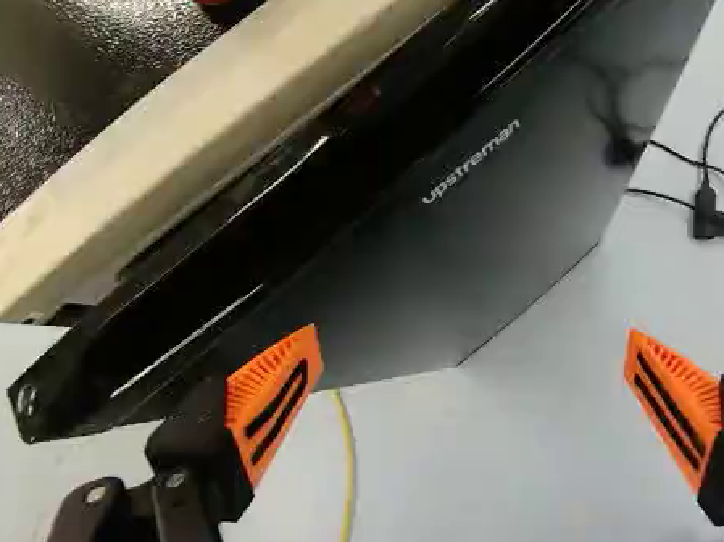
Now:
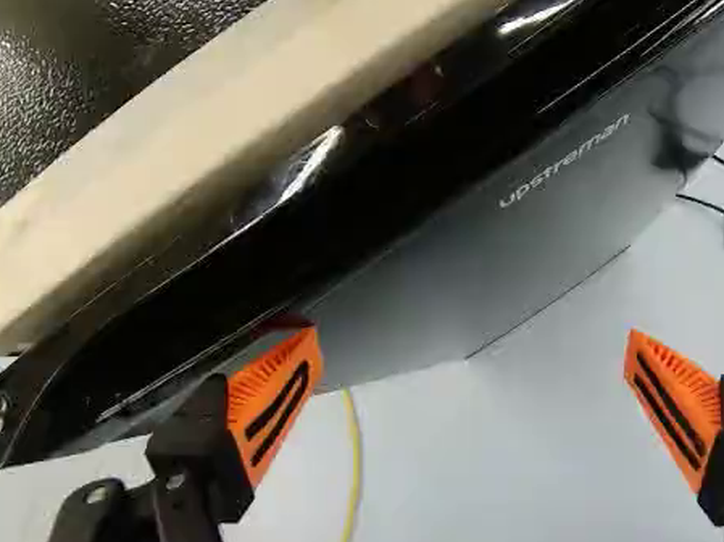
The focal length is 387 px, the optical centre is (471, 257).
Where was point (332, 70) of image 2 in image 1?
[262, 89]
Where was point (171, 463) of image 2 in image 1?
on the gripper
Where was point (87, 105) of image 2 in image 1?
[82, 127]
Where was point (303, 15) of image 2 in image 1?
[241, 50]
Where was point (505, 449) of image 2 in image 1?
[492, 442]
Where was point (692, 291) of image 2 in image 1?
[661, 280]
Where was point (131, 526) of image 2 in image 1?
on the gripper
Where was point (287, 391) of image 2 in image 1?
on the gripper
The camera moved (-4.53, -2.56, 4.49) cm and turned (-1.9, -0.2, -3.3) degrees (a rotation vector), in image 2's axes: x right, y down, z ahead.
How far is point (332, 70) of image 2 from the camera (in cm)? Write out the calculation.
In image 1: (262, 89)
Lens distortion: small
Without the rotation = (262, 89) rotated by (1.9, 0.2, 3.3) degrees = (271, 62)
Shift in x = 271 − 332 = -61 px
Pixels from centre = 271 − 471 = -200 px
Depth = (focal length × move right − pixels from centre × move ahead) / shift = (387 × (-4.53) − (-200) × 4.49) / (-61) = (-1753.11 − (-898)) / (-61) = -855.11 / (-61) = 14.0 cm
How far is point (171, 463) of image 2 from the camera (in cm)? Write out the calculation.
In image 1: it moves with the camera, so can't triangulate
Depth ≈ 10.3 cm
